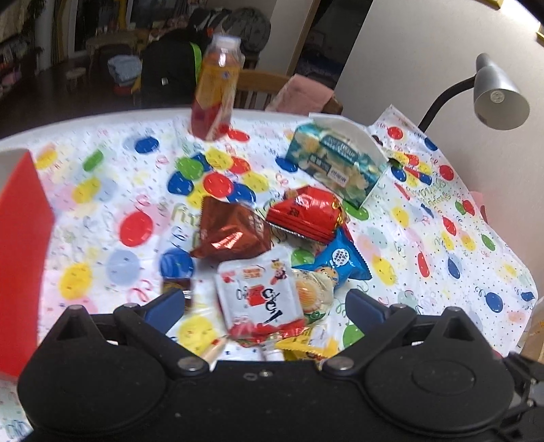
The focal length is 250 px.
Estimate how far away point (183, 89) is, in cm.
151.4
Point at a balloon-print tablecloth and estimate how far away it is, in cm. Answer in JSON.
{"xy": [101, 203], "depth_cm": 27.3}
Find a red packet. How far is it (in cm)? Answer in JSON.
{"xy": [305, 210], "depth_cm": 28.6}
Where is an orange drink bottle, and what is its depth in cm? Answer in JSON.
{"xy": [217, 88], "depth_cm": 34.5}
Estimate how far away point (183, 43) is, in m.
1.313
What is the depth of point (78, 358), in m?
0.049
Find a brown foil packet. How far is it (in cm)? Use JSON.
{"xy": [231, 231], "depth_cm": 24.0}
